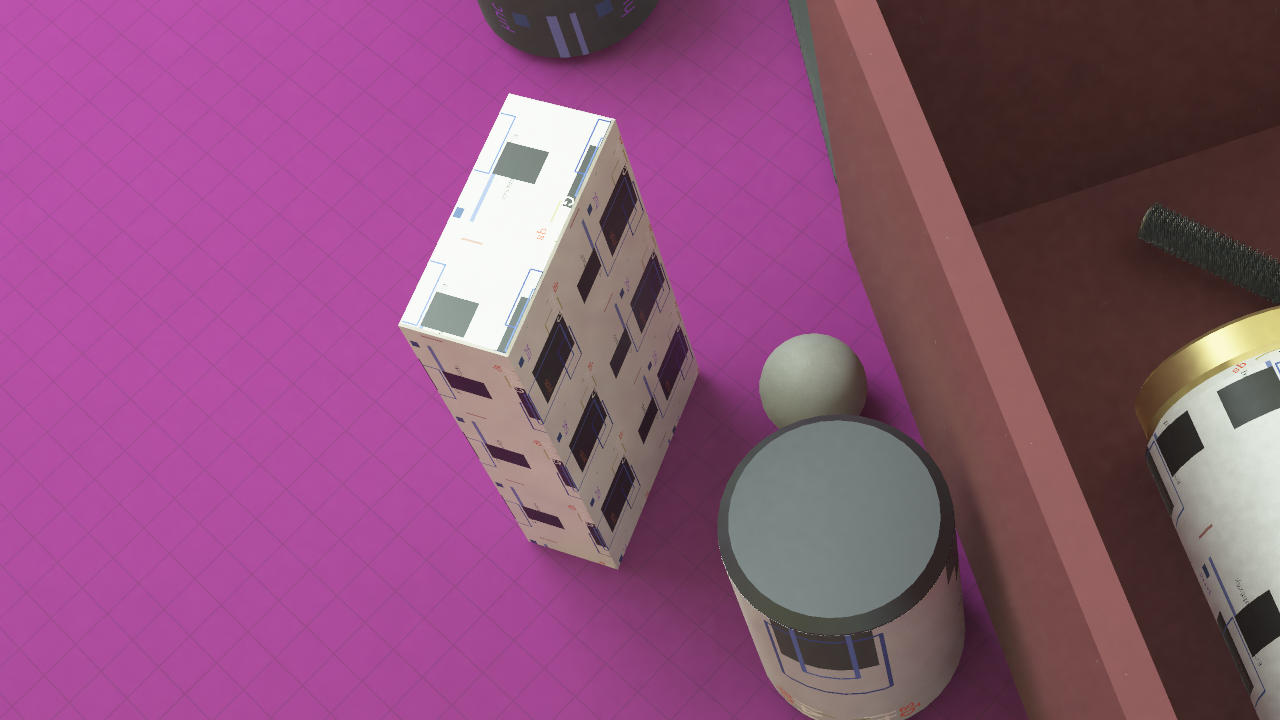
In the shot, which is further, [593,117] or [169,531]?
[169,531]

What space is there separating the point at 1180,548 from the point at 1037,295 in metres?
0.113

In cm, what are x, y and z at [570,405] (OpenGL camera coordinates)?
(-2.3, -1.5, -66.2)

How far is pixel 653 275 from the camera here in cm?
70.6

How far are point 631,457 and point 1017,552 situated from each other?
190mm

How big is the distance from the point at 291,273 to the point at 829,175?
224mm

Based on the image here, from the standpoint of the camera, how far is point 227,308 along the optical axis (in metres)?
0.840

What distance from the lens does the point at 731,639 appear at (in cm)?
73.8

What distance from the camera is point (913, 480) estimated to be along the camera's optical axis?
635 millimetres

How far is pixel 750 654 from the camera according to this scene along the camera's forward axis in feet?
2.409

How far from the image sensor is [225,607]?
0.779 m

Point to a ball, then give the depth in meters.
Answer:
[812,380], 0.736 meters

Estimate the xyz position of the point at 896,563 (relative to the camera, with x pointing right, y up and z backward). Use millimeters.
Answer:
(78, -62, -624)

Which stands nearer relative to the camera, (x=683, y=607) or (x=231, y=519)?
(x=683, y=607)

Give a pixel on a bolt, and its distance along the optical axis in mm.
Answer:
(1211, 251), 744 mm

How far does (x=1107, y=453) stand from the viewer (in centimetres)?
74.2

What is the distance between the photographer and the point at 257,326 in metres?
0.833

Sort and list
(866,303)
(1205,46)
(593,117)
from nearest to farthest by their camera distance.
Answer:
(593,117), (1205,46), (866,303)

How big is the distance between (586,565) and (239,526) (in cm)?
14.0
